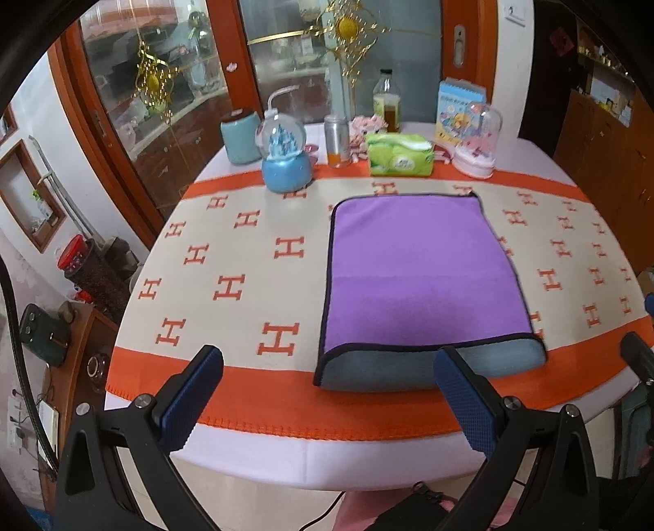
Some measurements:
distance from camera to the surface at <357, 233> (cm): 39
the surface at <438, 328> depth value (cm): 28
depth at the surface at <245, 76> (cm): 57
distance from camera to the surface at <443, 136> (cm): 58
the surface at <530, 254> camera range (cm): 33
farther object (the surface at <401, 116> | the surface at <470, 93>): surface at <401, 116>
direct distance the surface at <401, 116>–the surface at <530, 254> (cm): 65
